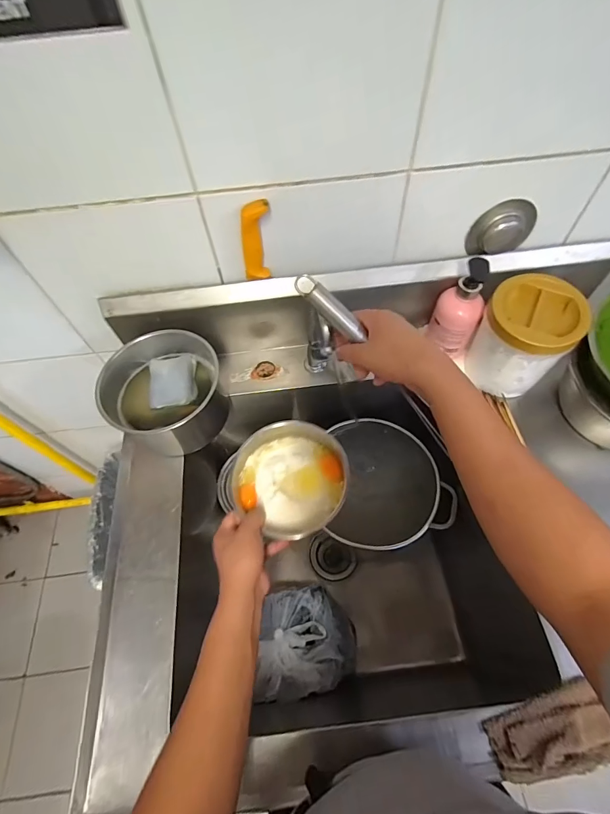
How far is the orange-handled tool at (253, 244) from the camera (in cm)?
58.8
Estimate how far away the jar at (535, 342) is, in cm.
64.0
